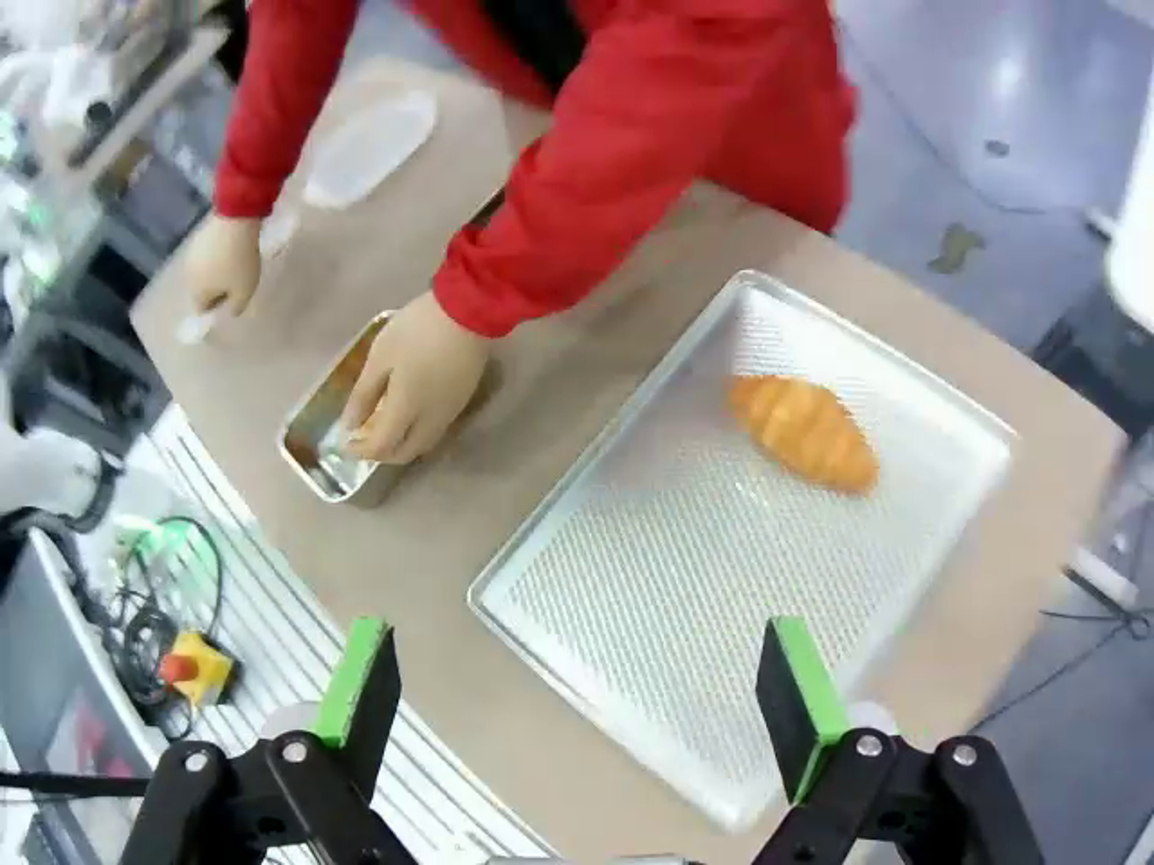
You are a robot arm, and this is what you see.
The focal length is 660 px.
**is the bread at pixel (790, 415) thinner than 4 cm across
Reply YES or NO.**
NO

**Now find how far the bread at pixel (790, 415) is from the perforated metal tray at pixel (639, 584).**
Measured point to point, the perforated metal tray at pixel (639, 584) and the bread at pixel (790, 415) are 18.5 cm apart.

